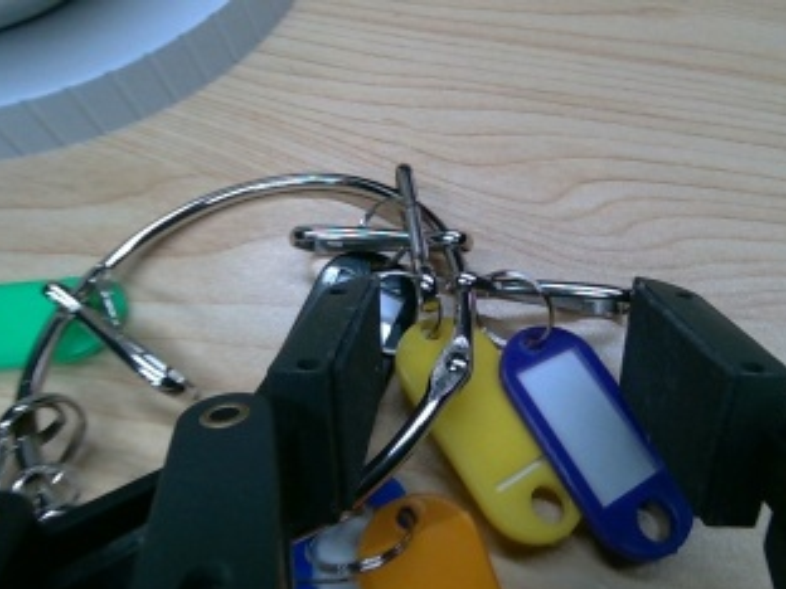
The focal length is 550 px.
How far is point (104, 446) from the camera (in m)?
0.108
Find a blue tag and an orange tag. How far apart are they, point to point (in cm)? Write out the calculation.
Blue tag: pixel (560, 383), depth ~ 10.7 cm
Orange tag: pixel (439, 572), depth ~ 9.0 cm
Gap in the image plane ~ 3.7 cm
Depth gap = 10.7 - 9.0 = 1.7 cm
Total distance = sqrt(gap in the image plane**2 + depth gap**2) = sqrt(3.7**2 + 1.7**2) = 4.1 cm
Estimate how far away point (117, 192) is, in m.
0.135
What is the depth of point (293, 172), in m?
0.137
